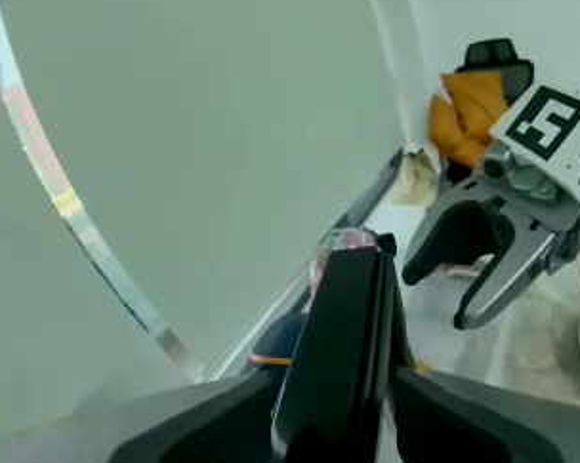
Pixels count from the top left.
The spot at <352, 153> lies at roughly 121.3 centimetres from the camera.
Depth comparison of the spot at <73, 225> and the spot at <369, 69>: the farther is the spot at <369, 69>.
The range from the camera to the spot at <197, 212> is 68.7 centimetres.
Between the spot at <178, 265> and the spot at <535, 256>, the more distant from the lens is the spot at <178, 265>.
